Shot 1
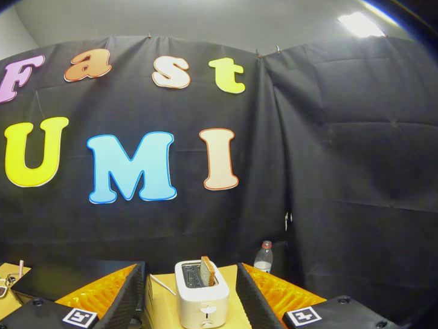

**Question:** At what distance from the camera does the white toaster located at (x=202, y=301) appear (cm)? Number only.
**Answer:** 31

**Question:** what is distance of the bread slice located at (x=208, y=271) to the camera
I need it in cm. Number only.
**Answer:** 39

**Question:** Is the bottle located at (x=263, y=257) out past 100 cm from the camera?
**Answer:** no

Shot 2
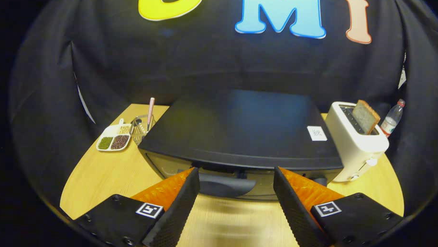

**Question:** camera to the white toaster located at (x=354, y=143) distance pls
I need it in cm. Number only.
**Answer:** 24

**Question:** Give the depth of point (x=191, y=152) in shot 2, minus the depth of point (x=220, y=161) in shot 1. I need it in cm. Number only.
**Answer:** -63

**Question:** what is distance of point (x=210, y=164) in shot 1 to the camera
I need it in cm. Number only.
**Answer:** 83

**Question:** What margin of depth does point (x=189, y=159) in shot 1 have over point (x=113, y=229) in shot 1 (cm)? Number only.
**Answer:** 17

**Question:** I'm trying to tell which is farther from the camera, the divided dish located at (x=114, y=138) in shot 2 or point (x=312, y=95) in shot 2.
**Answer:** point (x=312, y=95) in shot 2

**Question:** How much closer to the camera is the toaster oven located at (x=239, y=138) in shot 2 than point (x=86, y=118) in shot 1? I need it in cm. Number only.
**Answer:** 36

